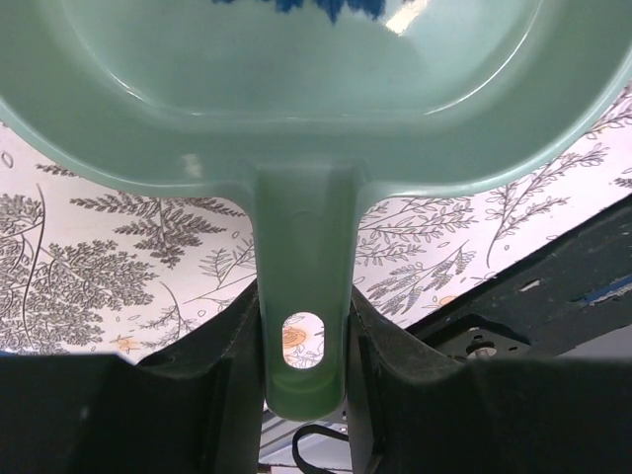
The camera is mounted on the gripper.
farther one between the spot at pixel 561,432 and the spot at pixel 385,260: the spot at pixel 385,260
